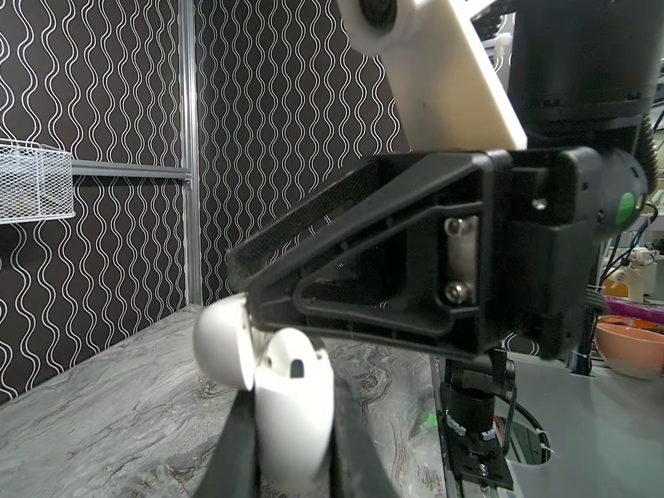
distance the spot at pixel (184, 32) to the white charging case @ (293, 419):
1.105 m
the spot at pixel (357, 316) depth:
0.103 m
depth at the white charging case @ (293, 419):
0.073 m
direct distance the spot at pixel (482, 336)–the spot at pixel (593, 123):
0.107 m
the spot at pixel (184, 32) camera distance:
0.843 m
